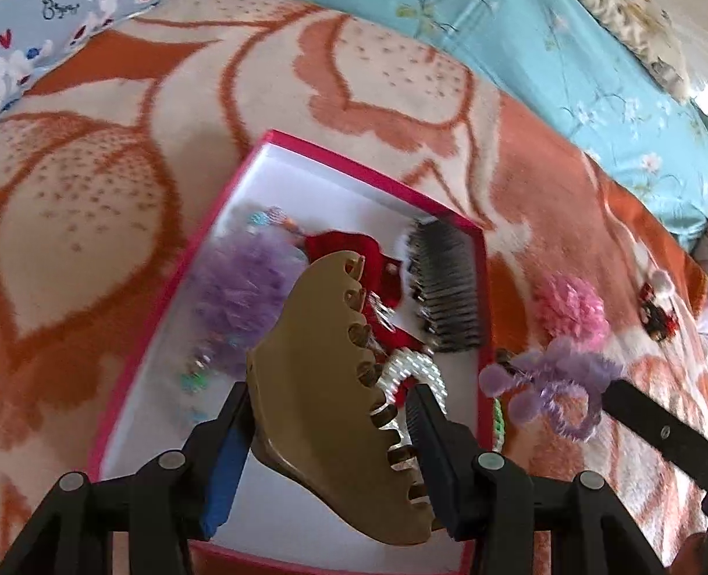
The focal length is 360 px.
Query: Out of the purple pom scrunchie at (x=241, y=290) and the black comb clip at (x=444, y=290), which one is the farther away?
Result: That's the black comb clip.
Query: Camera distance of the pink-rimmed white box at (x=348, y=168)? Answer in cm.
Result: Roughly 29.2cm.
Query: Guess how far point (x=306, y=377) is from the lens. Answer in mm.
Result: Estimated at 110mm.
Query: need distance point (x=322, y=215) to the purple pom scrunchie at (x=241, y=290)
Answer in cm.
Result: Estimated: 11.3cm.
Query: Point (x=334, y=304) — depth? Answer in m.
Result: 0.130m.
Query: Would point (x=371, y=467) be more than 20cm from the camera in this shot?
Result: no
